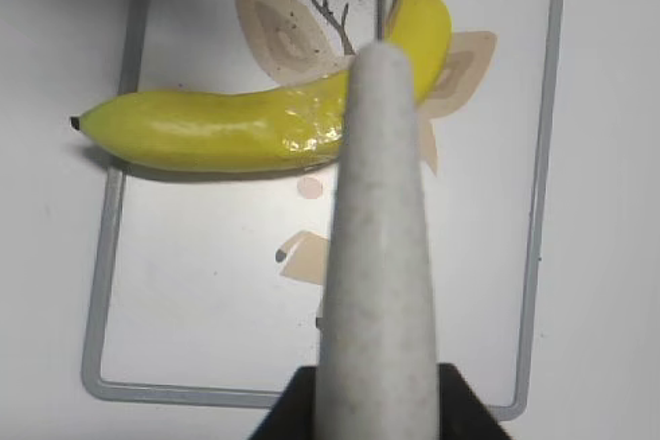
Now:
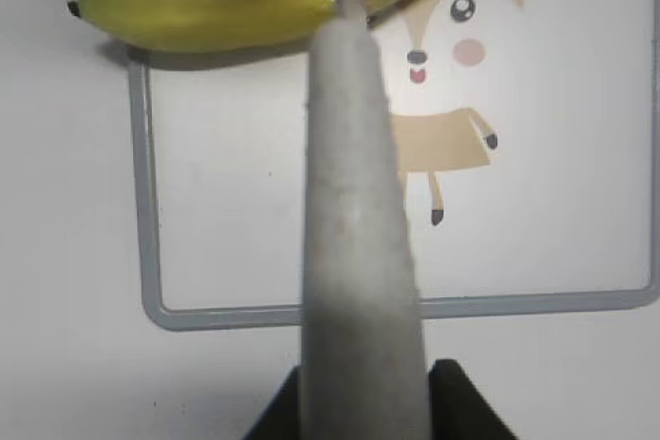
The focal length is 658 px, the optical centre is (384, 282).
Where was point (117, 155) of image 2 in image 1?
[83, 241]
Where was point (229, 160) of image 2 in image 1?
[183, 259]
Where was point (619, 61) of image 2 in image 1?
[504, 225]
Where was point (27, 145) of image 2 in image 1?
[1, 222]
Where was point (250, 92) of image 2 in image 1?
[211, 206]
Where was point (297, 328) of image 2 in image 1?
[219, 410]
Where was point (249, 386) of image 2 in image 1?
out of view
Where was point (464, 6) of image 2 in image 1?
hidden
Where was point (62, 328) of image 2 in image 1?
[0, 389]
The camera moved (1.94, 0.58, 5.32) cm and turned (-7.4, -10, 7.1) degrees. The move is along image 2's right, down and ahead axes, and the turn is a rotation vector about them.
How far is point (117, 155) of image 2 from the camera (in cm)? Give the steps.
Same point in image 1: (83, 241)
Lens distortion: small
With the camera's turn undone = (83, 241) rotated by (7.4, 10, -7.1) degrees = (202, 189)
Shift in x = 202 − 117 = 85 px
Pixels from centre = 202 − 384 = -182 px
Depth = (focal length × move right − pixels from centre × move ahead) ÷ shift = (658 × 1.94 − (-182) × 5.32) ÷ 85 = (1276.52 − (-968.24)) ÷ 85 = 2244.76 ÷ 85 = 26.4 cm
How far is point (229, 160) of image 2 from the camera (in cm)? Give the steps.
Same point in image 1: (183, 259)
Lens distortion: small
With the camera's turn undone = (183, 259) rotated by (7.4, 10, -7.1) degrees = (295, 193)
Shift in x = 295 − 229 = 66 px
Pixels from centre = 295 − 384 = -89 px
Depth = (focal length × move right − pixels from centre × move ahead) ÷ shift = (658 × 1.94 − (-89) × 5.32) ÷ 66 = (1276.52 − (-473.48)) ÷ 66 = 1750 ÷ 66 = 26.5 cm
